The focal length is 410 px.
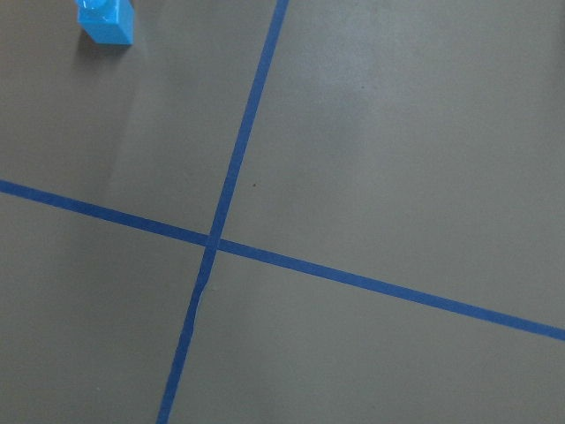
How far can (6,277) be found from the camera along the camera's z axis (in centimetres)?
33.7

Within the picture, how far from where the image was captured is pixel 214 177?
0.352 metres

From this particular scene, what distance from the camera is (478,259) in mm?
366

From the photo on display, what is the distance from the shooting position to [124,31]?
13.03 inches

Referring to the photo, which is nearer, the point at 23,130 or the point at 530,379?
the point at 23,130

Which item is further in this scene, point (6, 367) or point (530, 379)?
point (530, 379)

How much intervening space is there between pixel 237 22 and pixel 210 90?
6.5 centimetres

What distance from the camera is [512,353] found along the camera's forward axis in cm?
36.5

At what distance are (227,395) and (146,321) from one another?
0.302 feet

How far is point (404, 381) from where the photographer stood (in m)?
0.357

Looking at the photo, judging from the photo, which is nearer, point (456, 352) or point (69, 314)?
point (69, 314)

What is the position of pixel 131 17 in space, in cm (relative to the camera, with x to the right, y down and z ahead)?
(-13.0, -16.4, 34.6)

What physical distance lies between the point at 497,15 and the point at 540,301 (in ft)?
0.869

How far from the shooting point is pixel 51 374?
0.336m

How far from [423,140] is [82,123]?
0.973 ft

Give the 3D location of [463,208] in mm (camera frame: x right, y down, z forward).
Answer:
(162, -2, 366)

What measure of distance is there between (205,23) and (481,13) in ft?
0.826

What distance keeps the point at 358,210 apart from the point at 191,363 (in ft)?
0.637

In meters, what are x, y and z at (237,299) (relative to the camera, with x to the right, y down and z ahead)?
(-0.040, 0.076, 0.350)

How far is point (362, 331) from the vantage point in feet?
1.168

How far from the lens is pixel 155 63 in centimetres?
35.2
